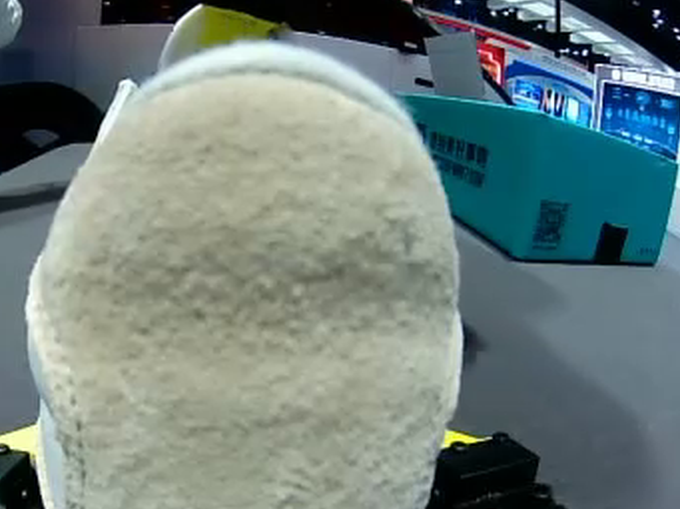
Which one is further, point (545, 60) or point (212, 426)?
point (545, 60)

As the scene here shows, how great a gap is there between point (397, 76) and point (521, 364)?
2.659 m

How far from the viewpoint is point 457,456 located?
8.1 centimetres

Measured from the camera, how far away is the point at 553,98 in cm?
569.4

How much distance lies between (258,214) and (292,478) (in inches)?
1.39

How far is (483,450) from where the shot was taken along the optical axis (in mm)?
82

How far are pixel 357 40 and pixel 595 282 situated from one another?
2.480 meters

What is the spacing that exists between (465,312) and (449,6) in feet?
19.698

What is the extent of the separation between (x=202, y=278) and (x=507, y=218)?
0.400 meters

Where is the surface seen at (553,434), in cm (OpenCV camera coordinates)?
(10.6, 8.0, 17.0)

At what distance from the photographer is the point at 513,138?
38.5cm

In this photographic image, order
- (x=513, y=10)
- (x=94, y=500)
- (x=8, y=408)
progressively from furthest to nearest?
(x=513, y=10)
(x=8, y=408)
(x=94, y=500)

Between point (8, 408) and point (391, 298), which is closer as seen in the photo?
point (391, 298)

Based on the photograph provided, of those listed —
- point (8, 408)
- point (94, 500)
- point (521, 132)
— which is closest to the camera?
point (94, 500)

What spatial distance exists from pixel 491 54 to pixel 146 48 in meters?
5.060

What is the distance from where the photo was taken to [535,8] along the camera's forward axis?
5.267 metres

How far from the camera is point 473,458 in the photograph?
7.9cm

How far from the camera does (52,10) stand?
70.91 inches

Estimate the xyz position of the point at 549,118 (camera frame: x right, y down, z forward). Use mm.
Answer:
(199, -121, 343)

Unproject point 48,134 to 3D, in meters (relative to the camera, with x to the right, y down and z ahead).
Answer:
(-1.670, -0.744, 1.998)

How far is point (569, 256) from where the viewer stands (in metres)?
0.406

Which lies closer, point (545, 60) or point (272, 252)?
point (272, 252)

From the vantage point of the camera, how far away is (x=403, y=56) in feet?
8.354
